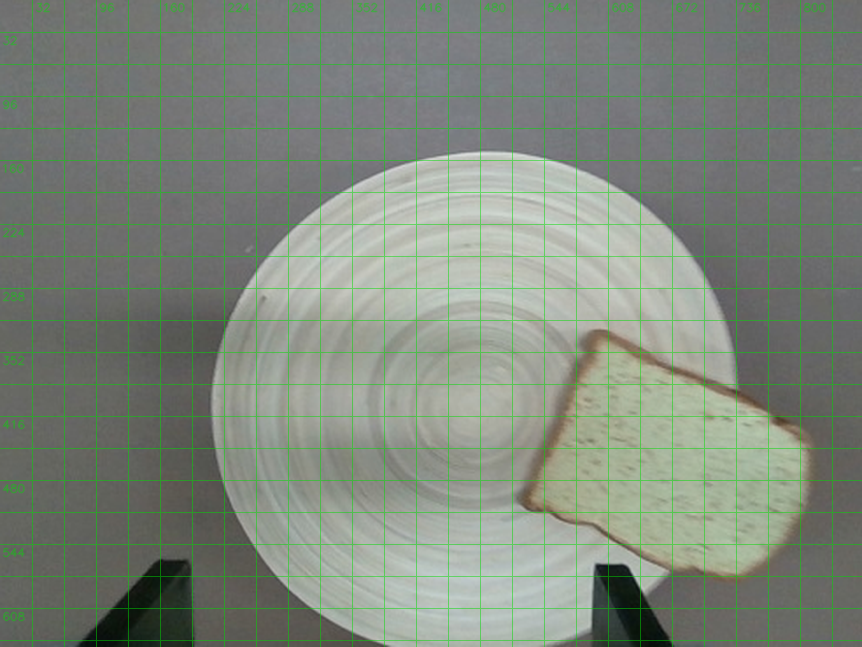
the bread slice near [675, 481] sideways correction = 14.5 centimetres to the right.
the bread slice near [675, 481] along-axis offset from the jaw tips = 22.0 centimetres.
